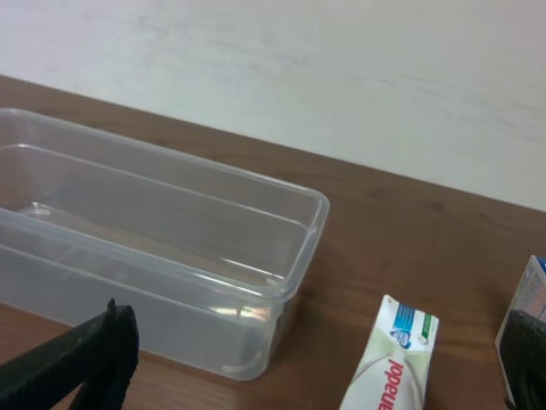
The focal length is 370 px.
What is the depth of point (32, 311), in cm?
27.8
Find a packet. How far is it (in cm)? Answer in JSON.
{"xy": [386, 387], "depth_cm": 24.4}
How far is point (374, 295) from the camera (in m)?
0.36
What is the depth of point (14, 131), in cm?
32.6
